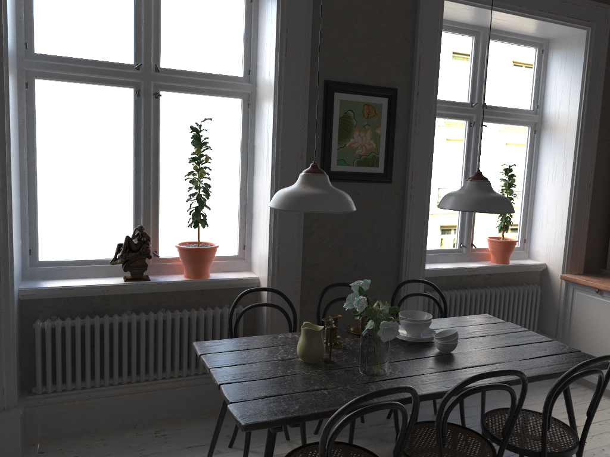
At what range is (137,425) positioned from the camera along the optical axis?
10.6 feet

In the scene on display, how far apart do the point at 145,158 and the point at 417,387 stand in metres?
2.09

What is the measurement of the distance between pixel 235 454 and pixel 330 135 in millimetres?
1955

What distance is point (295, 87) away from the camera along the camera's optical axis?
10.3 feet

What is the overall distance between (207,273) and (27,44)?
5.30 ft

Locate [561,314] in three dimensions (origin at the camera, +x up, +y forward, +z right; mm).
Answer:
(-696, 4268, 1890)

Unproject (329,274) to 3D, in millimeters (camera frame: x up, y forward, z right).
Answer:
(-299, 3419, 9)

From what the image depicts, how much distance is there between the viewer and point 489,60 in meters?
8.58

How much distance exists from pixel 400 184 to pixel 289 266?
94 centimetres

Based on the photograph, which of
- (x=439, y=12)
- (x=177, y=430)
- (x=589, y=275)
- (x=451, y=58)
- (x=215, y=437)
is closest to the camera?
(x=215, y=437)

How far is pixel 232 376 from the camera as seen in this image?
2255 mm

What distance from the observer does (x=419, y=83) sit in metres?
3.48

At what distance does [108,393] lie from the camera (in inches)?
122

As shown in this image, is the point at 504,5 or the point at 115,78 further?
the point at 504,5

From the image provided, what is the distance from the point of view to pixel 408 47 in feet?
11.3

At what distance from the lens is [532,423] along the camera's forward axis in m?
2.58

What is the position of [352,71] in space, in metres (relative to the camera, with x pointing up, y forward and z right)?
(0.98, 3.30, 0.16)

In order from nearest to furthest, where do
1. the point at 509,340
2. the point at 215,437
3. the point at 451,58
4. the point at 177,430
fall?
the point at 215,437, the point at 509,340, the point at 177,430, the point at 451,58

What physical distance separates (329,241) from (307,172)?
1.20 metres

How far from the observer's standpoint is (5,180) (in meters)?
2.58

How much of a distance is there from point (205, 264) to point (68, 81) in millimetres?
1309

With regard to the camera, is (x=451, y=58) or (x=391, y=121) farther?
(x=451, y=58)
